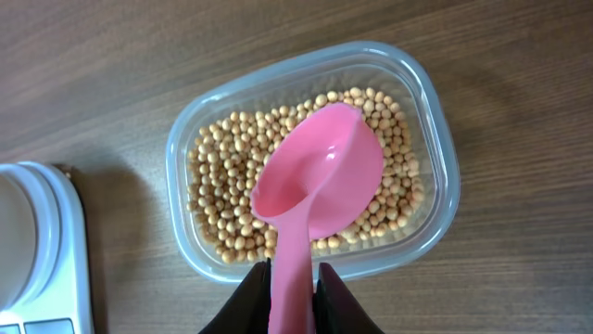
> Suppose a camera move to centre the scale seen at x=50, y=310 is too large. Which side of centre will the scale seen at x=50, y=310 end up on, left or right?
right
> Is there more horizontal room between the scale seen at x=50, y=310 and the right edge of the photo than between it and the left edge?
yes
